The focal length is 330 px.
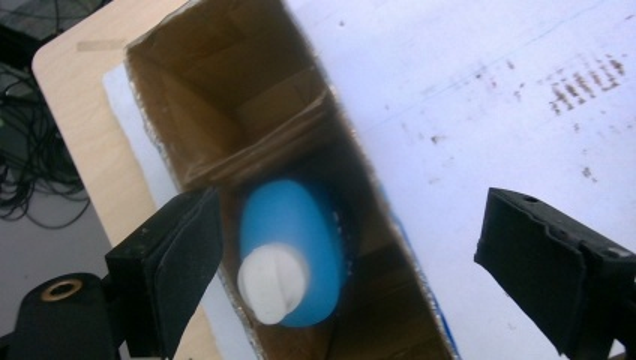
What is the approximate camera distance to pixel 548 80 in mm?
311

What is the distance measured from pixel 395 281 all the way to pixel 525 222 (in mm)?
258

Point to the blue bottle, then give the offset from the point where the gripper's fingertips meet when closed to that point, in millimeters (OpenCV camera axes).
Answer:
[291,248], offset (-23, 27, 45)

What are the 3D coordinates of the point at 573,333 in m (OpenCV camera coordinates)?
(0.053, 0.032, 0.066)

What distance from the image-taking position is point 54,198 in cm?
110.7

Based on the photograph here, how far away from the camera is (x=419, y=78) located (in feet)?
1.073

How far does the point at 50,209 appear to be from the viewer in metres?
1.109

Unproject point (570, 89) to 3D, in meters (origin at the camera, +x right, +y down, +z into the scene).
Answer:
(0.243, -0.086, 0.308)

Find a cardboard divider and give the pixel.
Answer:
(257, 155)

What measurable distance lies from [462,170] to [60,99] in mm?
482

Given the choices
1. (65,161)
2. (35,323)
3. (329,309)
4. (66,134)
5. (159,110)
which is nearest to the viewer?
(35,323)

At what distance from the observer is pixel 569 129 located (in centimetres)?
30.7

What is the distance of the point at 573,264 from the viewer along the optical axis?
2.54 inches

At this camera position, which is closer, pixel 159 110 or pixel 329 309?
pixel 329 309

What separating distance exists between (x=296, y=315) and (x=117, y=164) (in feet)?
1.101

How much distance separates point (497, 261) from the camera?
0.091 metres

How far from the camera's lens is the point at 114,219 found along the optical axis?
1.279 ft

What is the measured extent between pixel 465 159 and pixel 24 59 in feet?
4.341

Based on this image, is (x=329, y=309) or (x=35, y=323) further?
(x=329, y=309)
